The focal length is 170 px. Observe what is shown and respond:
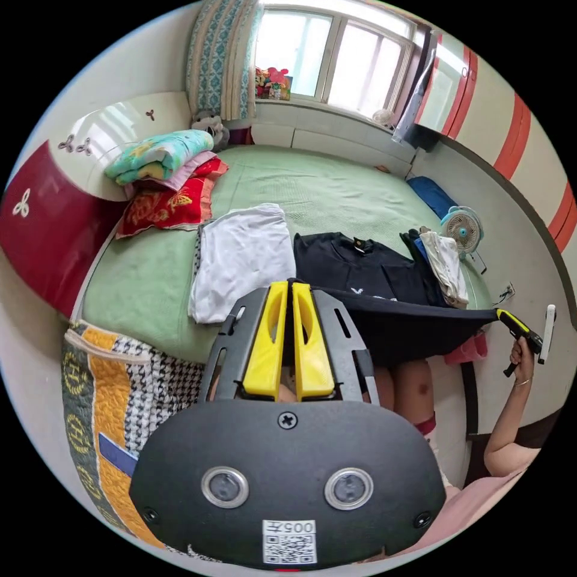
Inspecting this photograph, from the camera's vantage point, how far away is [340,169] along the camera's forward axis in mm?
993

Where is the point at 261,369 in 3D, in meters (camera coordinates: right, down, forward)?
(-0.013, 0.034, 0.068)

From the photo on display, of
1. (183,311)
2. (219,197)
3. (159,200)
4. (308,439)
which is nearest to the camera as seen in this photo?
(308,439)

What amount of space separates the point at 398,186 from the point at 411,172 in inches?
21.18

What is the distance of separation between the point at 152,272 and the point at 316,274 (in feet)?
1.60

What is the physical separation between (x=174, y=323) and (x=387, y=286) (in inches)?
24.56

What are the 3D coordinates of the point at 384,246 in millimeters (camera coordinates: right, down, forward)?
(364, -180, 589)

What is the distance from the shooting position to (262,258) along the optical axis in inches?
17.08

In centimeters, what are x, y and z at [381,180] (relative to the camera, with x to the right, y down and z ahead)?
(71.1, -87.8, 105.1)

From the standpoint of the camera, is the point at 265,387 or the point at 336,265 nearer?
the point at 265,387

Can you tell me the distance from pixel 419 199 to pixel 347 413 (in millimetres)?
1663

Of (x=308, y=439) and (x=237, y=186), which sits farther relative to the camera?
(x=237, y=186)

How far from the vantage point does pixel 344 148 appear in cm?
113.6

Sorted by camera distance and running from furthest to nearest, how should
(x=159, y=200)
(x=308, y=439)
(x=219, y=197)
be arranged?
1. (x=219, y=197)
2. (x=159, y=200)
3. (x=308, y=439)

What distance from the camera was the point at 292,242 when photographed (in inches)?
20.48

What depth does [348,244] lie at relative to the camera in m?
0.56

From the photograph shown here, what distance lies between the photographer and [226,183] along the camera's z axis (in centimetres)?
69.3

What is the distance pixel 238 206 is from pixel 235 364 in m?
0.67

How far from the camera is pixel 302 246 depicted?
0.50 meters

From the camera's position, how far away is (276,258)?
0.45 meters

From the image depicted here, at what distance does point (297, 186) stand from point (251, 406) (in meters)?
0.89

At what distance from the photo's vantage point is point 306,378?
0.07m

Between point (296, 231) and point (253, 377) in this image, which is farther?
point (296, 231)
